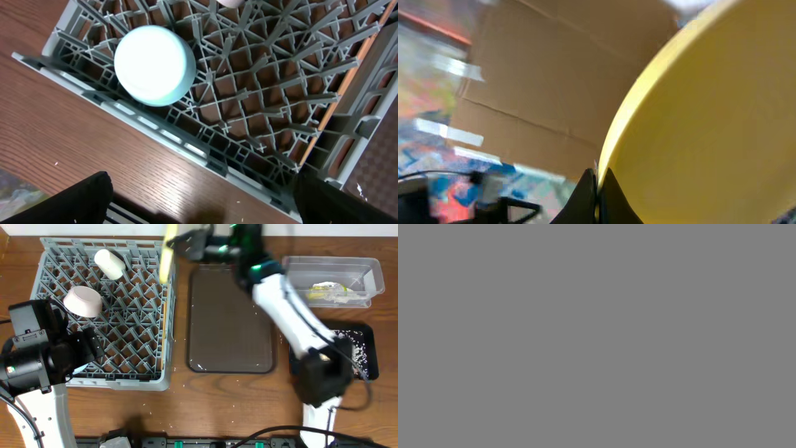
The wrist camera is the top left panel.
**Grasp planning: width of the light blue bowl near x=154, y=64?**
11.1 centimetres or so.

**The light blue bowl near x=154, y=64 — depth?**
Approximately 26.6 centimetres.

